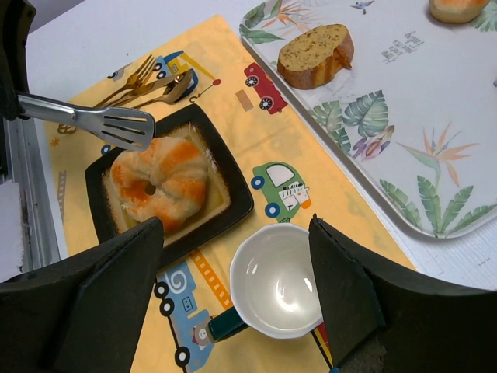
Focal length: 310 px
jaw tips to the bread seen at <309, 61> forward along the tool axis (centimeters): 31.3
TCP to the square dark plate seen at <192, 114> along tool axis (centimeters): 27.3
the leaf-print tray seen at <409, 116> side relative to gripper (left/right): right
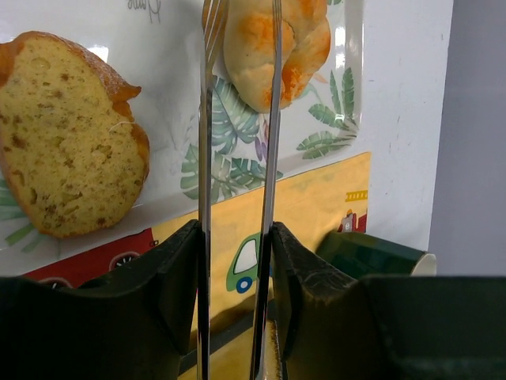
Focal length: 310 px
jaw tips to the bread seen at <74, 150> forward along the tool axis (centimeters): 3.9
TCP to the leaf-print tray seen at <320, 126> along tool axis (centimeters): 18.3
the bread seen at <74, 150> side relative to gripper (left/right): left
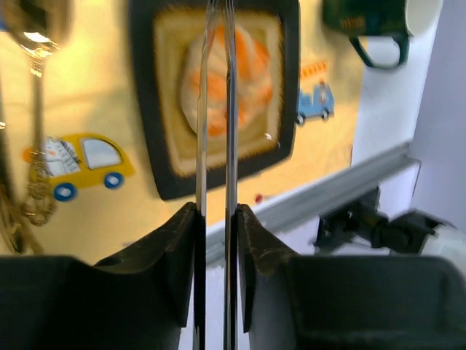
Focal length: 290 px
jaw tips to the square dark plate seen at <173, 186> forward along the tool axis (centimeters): 9.7
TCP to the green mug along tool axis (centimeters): 23.3
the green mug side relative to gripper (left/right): right
